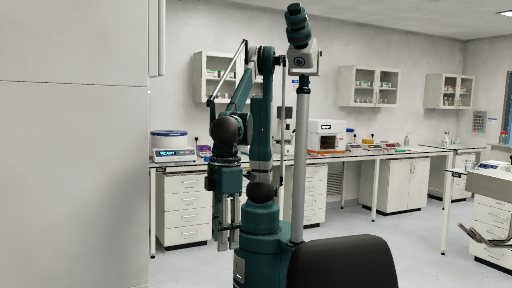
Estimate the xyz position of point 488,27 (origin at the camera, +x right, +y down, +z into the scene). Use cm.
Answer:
(332.8, -166.8, 531.4)

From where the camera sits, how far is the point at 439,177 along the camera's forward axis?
237.42 inches

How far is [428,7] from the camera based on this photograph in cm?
433.0

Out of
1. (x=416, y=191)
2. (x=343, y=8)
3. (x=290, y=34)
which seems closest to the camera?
(x=290, y=34)

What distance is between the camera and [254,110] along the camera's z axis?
1.579 meters

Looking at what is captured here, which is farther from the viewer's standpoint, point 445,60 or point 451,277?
point 445,60

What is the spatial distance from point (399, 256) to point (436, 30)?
364.6 centimetres

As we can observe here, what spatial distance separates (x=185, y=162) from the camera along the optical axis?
3.732 m

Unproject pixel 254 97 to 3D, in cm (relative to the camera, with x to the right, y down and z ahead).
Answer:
(-0.6, -20.1, 160.3)

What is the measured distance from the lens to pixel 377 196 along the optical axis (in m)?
5.203

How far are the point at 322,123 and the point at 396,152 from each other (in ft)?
4.085

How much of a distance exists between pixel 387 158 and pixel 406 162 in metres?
0.266

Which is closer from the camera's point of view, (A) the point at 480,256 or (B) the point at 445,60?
(A) the point at 480,256

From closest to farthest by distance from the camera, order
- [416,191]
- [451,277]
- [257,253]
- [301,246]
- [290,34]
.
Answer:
[301,246] → [290,34] → [257,253] → [451,277] → [416,191]

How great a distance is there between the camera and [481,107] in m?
6.174

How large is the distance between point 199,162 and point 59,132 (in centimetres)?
258.9

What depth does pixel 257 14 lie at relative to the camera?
454.5 cm

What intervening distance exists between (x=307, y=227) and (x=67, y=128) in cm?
372.6

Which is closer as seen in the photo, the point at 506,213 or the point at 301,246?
the point at 301,246

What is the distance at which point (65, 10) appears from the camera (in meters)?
1.147

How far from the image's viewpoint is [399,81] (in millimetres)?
5344

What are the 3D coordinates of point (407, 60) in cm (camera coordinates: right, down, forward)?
(237.4, -130.8, 581.6)

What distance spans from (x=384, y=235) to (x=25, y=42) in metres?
4.200
